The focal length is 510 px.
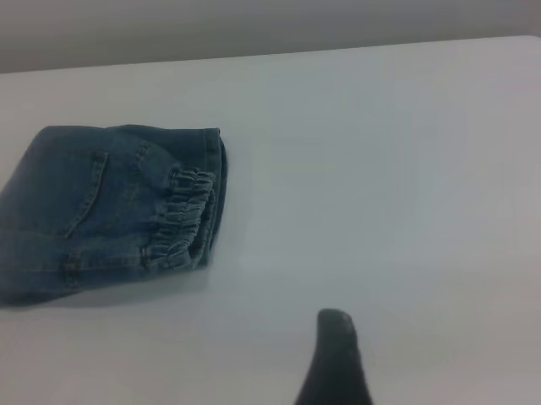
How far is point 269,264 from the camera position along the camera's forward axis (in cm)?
52.2

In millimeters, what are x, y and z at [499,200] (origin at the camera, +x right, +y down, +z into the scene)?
(239, -7, 532)

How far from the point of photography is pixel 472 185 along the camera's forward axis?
0.550m

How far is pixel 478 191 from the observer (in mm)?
543

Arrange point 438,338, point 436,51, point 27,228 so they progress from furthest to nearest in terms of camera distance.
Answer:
point 436,51
point 27,228
point 438,338

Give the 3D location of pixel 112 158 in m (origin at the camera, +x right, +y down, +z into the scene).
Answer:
(-0.179, -0.058, 0.603)

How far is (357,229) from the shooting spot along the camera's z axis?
1.749 feet

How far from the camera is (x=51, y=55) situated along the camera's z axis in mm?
861

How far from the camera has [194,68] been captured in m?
0.763

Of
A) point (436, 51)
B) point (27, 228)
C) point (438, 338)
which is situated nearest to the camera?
point (438, 338)

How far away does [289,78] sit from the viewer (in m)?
0.715

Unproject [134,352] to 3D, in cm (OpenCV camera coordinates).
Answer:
(-12.2, 13.5, 48.1)

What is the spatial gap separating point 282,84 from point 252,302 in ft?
1.107

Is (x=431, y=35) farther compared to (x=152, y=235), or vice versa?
(x=431, y=35)

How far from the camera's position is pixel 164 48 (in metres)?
0.821

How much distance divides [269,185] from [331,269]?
0.137 m

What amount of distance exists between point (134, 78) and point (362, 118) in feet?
1.147

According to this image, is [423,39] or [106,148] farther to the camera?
[423,39]

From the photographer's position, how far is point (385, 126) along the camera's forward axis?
626 mm

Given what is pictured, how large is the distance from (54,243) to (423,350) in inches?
14.80

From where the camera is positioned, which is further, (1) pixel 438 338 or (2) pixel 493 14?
(2) pixel 493 14

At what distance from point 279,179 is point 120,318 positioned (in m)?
0.230

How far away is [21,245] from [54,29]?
431 mm
